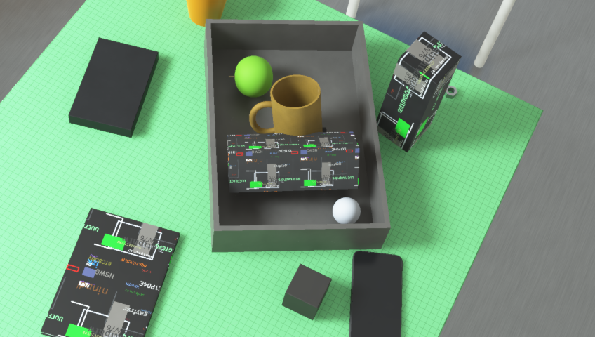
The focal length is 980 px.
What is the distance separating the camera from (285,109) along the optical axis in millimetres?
1473

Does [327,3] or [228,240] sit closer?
[228,240]

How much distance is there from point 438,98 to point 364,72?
5.20 inches

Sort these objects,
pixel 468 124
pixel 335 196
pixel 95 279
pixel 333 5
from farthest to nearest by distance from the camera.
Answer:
pixel 333 5
pixel 468 124
pixel 335 196
pixel 95 279

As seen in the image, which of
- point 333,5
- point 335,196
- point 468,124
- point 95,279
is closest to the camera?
point 95,279

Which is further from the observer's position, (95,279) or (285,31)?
(285,31)

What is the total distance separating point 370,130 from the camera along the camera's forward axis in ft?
5.040

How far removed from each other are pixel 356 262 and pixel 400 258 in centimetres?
7.1

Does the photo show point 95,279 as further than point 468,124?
No

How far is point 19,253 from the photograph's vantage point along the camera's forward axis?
143.4 centimetres

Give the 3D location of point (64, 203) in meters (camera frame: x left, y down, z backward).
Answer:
(0.352, 0.054, -1.482)

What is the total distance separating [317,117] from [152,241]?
0.312 meters

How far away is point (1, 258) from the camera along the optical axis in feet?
4.683

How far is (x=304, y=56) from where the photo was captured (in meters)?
1.666

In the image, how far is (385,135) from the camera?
1.606 meters

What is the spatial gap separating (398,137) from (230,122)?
0.894 feet

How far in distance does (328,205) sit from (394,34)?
50.73 inches

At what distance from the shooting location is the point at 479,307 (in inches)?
92.52

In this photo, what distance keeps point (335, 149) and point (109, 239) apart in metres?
0.360

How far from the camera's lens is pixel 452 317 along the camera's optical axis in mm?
2329

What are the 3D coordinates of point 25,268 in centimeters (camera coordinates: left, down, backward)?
(39.5, 14.5, -142.4)

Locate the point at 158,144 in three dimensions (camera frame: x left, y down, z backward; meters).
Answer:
(0.219, -0.038, -1.552)

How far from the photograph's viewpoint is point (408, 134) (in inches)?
61.43
